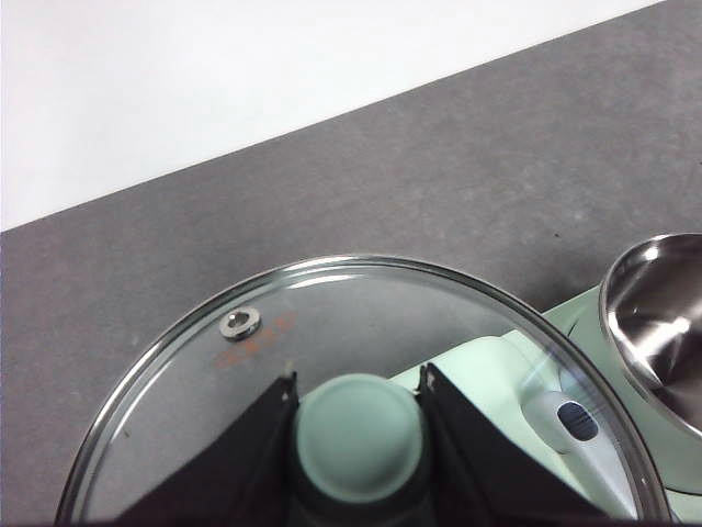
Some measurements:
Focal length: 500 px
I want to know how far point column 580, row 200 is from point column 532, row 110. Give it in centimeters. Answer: 16
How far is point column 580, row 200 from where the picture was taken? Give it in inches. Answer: 22
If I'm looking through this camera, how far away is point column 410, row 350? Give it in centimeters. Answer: 16
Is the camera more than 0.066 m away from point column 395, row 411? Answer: Yes.
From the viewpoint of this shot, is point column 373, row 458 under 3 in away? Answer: No.
